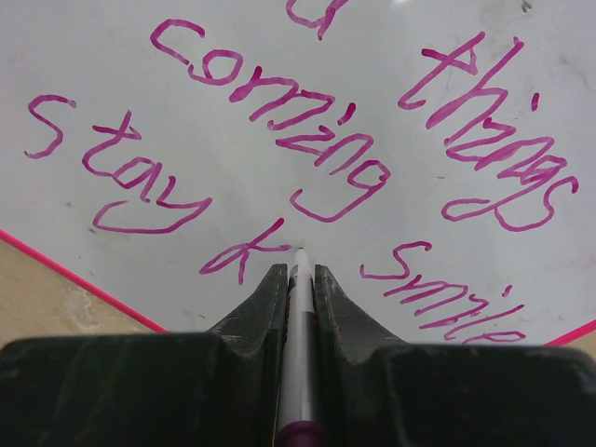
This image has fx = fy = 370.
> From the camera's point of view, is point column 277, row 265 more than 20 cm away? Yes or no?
no
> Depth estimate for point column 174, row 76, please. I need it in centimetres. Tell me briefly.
Roughly 14.4 cm.
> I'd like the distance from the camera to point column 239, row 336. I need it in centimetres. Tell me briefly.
I'd say 7.5 cm.
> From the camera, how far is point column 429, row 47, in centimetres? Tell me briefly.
That's 12.9 cm.
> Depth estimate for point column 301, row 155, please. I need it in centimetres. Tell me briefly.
15.5 cm, roughly.
